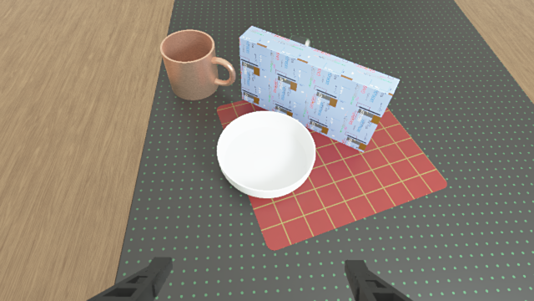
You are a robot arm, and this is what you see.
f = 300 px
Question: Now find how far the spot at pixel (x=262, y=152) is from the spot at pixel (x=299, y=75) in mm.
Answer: Approximately 124 mm

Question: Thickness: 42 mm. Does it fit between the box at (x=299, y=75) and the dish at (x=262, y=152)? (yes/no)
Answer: No

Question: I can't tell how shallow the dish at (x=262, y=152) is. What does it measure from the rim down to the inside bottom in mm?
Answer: Approximately 29 mm

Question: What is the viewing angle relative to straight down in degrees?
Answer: Approximately 35°

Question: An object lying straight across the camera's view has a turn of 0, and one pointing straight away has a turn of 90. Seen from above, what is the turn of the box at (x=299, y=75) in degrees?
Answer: Approximately 29°

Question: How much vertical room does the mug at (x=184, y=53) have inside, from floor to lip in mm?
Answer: Approximately 75 mm

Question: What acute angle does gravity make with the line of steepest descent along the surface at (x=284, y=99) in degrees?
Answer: Approximately 0°

